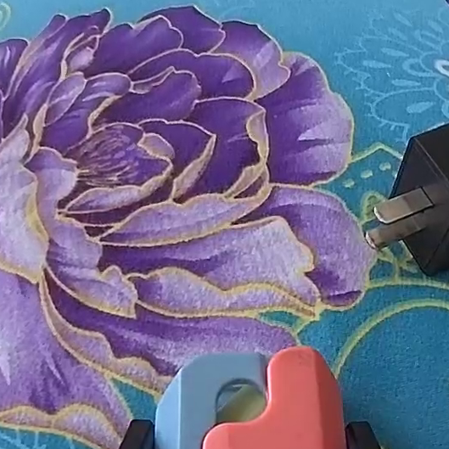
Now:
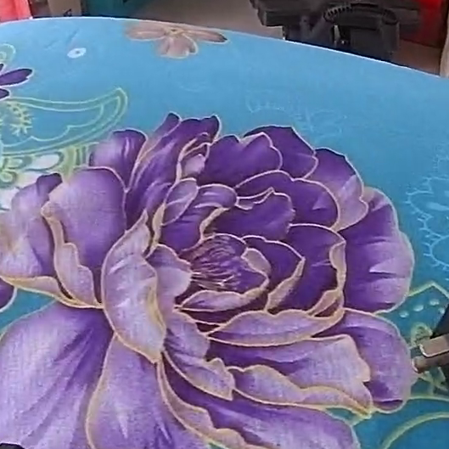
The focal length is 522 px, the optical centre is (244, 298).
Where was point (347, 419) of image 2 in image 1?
[288, 325]
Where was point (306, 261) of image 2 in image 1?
[218, 138]
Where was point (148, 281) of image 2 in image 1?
[27, 188]
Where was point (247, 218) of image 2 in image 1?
[144, 103]
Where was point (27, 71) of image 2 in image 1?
out of view
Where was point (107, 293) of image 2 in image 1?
out of view
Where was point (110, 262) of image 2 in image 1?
out of view
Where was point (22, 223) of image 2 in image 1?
out of view
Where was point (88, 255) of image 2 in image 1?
out of view
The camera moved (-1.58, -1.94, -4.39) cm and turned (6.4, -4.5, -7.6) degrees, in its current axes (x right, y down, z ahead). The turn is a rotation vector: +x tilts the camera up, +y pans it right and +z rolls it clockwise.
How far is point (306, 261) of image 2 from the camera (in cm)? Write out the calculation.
Match in image 1: (218, 138)
Lens distortion: too large to triangulate
Estimated depth ≈ 22.1 cm
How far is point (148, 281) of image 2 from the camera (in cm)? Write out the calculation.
Match in image 1: (27, 188)
Lens distortion: too large to triangulate
Estimated depth ≈ 21.3 cm
